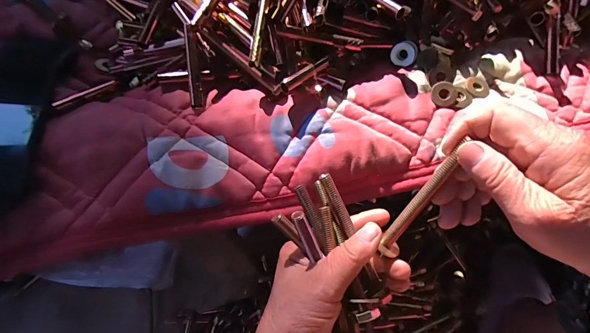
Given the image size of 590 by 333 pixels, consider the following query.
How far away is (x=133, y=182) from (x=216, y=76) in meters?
0.131

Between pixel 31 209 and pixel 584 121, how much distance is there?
49.7cm

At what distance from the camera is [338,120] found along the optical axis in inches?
11.96

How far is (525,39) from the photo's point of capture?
347 mm

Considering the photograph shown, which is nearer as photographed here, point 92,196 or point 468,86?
point 92,196

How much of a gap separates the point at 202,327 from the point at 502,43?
26.65 inches

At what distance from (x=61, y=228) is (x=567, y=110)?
1.526ft

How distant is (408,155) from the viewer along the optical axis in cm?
30.0

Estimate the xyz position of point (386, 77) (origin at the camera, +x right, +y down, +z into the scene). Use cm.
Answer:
(9.1, -8.8, 32.1)

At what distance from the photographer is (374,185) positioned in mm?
302

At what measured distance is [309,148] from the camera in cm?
30.2

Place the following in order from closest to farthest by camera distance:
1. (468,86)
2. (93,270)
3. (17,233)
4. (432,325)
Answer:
(17,233) < (468,86) < (432,325) < (93,270)

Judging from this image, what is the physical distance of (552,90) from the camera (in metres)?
0.319

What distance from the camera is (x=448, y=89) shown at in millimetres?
318

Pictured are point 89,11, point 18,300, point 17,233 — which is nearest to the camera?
point 17,233

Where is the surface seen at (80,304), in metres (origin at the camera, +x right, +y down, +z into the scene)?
(-0.430, 0.275, 0.648)

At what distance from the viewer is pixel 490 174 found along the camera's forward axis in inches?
7.34

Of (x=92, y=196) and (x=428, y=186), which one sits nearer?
(x=428, y=186)

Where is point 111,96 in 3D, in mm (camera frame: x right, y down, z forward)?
(-192, -73, 338)

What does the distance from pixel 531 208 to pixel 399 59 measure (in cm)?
21.8

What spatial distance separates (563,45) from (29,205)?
20.85 inches

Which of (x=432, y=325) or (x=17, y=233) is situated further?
(x=432, y=325)

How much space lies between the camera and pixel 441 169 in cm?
21.5
